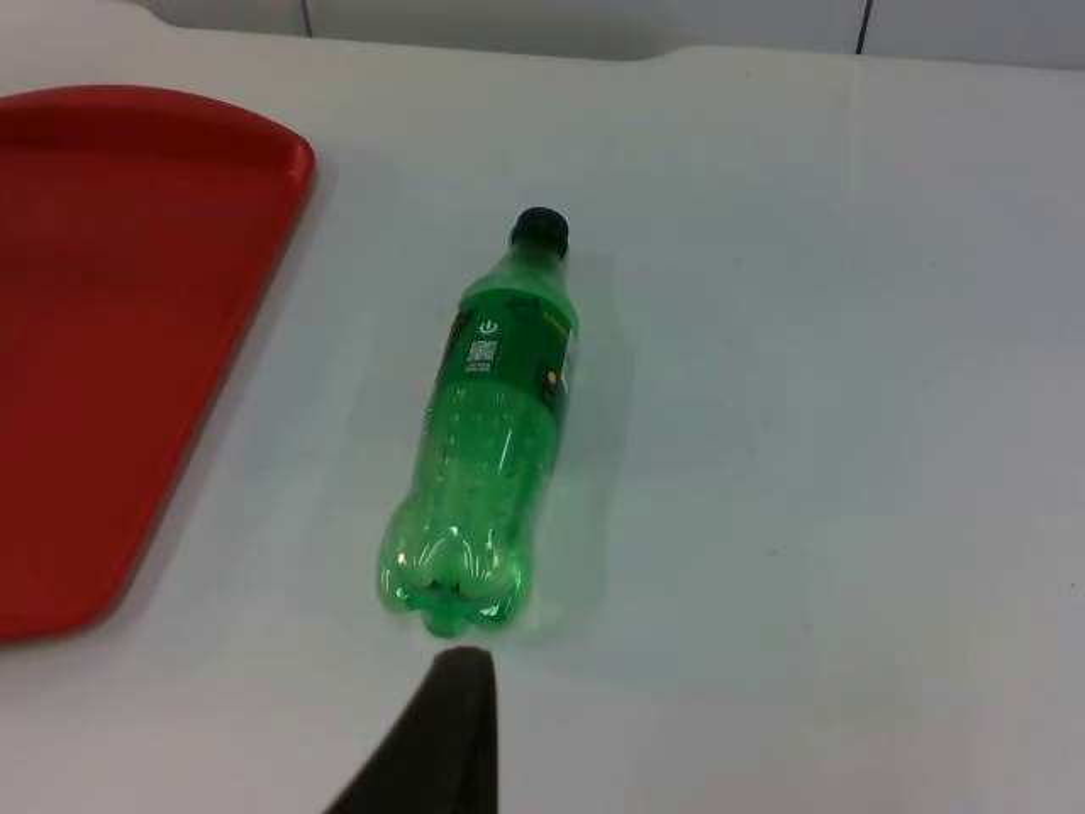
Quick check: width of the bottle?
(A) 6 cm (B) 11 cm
A
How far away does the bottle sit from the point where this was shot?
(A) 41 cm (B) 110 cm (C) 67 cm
A
